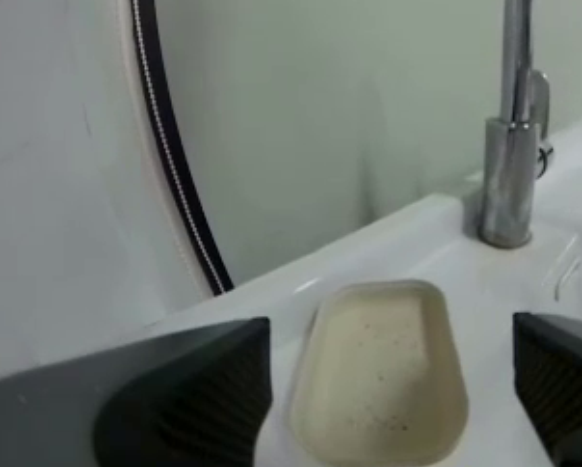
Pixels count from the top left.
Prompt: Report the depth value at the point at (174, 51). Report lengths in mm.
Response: Close to 250 mm.

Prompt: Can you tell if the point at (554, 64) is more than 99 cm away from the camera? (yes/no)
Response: No

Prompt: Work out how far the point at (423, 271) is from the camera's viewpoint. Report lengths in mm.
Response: It's roughly 196 mm from the lens.

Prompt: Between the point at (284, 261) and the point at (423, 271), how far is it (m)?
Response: ~0.189 m

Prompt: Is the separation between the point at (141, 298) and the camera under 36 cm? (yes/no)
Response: Yes

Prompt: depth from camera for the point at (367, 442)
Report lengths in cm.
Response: Approximately 12.2 cm.

